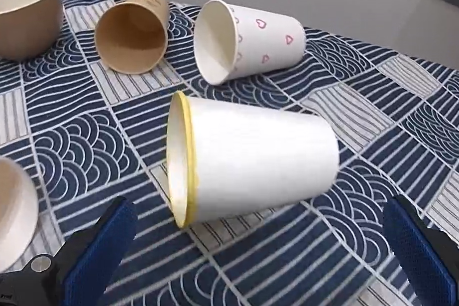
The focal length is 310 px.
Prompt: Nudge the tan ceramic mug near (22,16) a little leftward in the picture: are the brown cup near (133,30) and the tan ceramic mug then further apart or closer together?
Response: further apart

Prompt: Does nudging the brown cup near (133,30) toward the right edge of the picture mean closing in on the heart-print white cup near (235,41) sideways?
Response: yes

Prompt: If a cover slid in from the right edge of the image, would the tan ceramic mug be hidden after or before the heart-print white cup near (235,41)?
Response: after

